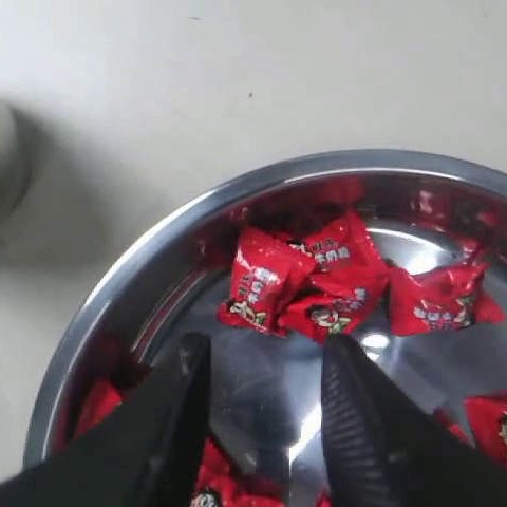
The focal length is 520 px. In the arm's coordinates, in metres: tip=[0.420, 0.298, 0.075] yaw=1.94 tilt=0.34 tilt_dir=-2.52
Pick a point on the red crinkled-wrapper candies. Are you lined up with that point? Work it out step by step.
Red crinkled-wrapper candies: at (331, 279)
Where the gripper would land: (282, 313)
Gap right in the picture ≈ 0.017 m
Gap up in the picture ≈ 0.013 m
Picture right, in the arm's axes = (cos(yaw), sin(yaw)) = (cos(1.94), sin(1.94)) = (-0.361, 0.933)
Picture up, in the arm's axes = (-sin(yaw), cos(yaw)) = (-0.933, -0.361)
Move = gap right × picture right + gap up × picture up = 0.017 × (-0.361, 0.933) + 0.013 × (-0.933, -0.361) = (-0.018, 0.011) m
Target = tip + move = (0.420, 0.298) + (-0.018, 0.011) = (0.402, 0.309) m
Distance to move = √((-0.018)² + 0.011²) = 0.021 m
Lined up (within 0.02 m)? 0.021 ≥ 0.02, so no
